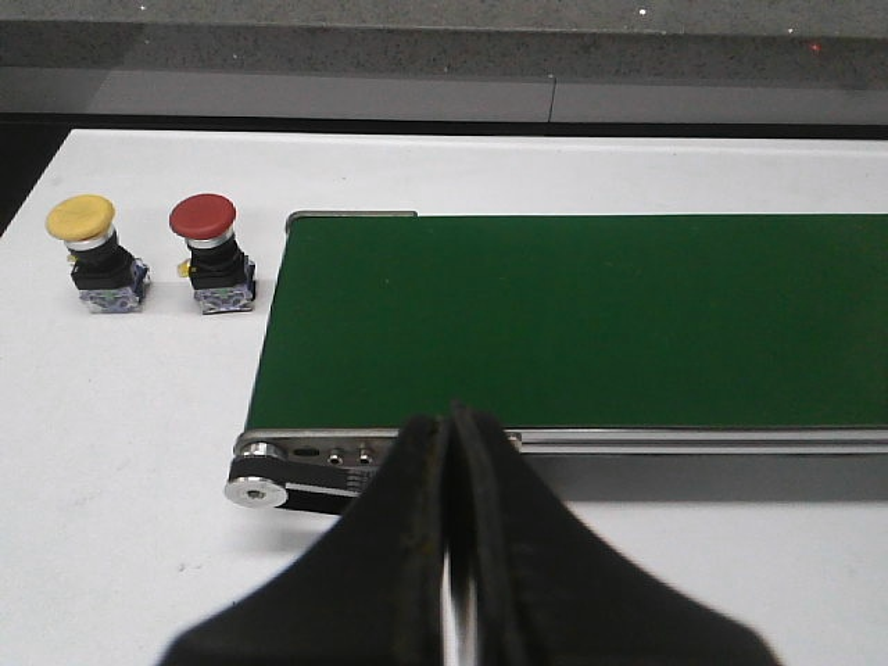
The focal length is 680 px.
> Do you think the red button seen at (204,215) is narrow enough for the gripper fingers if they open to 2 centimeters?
no
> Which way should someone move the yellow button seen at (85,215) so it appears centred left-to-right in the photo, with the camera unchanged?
right
